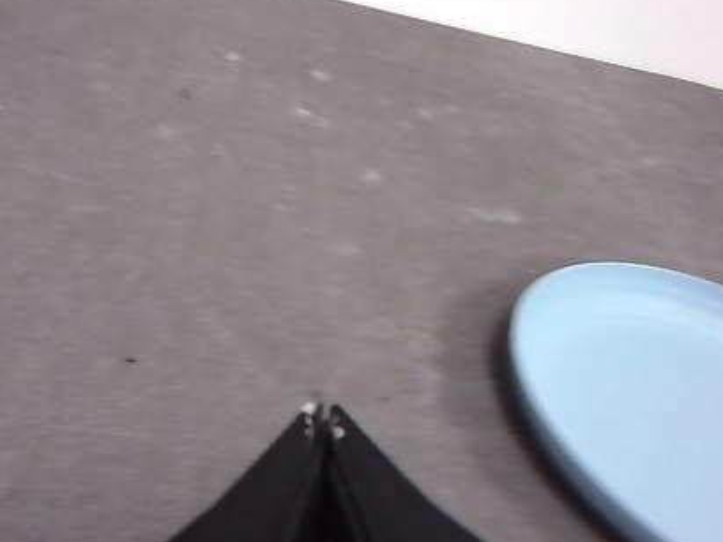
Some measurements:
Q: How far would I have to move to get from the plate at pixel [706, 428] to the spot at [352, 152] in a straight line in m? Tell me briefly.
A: Roughly 0.253 metres.
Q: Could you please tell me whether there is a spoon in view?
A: No, there is no spoon in view.
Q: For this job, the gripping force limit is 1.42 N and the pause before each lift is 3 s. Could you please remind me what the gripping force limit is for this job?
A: 1.42 N
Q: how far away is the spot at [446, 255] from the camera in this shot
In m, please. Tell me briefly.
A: Roughly 0.431 metres from the viewpoint.
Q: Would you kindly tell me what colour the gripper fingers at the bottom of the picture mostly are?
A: The gripper fingers are mostly black.
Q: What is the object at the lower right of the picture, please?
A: A light blue plate
